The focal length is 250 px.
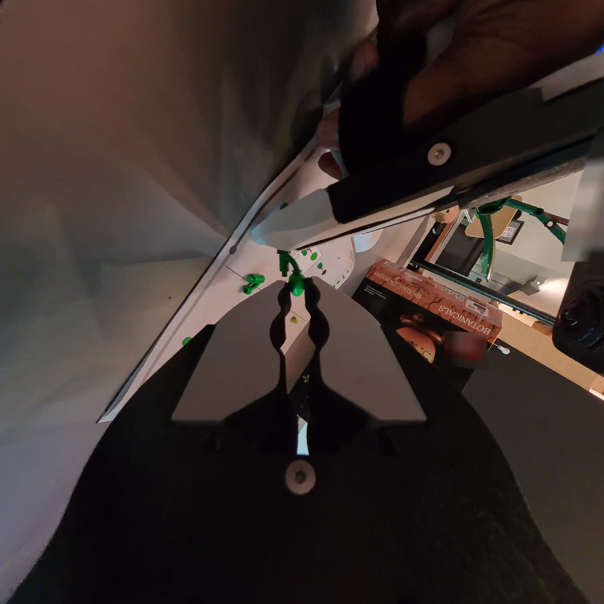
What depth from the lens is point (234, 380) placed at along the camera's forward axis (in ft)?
0.239

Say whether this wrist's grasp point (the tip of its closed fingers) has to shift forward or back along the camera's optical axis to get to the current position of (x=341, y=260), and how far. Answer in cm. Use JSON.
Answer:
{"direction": "forward", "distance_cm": 10.8}

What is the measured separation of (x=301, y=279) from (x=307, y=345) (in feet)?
0.725

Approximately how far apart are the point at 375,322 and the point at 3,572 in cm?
21.4

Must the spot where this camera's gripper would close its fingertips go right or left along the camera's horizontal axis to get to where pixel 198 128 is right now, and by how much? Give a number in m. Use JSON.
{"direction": "left", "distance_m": 0.035}

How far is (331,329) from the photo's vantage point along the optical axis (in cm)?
9.1

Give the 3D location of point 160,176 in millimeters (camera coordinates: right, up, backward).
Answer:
(-49, 44, -88)

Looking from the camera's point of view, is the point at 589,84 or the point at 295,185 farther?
the point at 295,185

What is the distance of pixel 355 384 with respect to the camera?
7.2cm

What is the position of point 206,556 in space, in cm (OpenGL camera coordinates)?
(-1.5, -4.0, -4.0)

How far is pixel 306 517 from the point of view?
4.4cm

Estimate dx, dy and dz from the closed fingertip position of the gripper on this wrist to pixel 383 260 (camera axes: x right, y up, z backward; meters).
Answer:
(0.140, 0.059, -0.286)

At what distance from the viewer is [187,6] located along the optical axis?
0.234ft

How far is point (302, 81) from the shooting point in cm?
11.5

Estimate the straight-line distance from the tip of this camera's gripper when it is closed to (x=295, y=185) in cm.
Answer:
5.6

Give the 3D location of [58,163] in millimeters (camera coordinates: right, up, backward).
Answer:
(-64, 37, -67)

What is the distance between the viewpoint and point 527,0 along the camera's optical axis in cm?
6.4

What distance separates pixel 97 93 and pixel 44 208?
0.110ft

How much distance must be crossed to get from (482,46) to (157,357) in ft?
0.560

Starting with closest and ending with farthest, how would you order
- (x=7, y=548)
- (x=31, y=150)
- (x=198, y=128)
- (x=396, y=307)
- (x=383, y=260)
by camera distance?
(x=31, y=150) < (x=198, y=128) < (x=7, y=548) < (x=396, y=307) < (x=383, y=260)

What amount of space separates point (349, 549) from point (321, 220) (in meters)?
0.094

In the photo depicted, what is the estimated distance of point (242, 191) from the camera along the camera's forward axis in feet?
0.396

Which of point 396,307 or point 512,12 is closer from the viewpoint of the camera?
point 512,12

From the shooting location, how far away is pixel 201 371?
0.248 ft

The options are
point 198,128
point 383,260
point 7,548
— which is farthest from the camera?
point 383,260

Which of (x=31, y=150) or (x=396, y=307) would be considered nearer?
(x=31, y=150)

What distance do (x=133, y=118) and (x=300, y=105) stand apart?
7.9cm
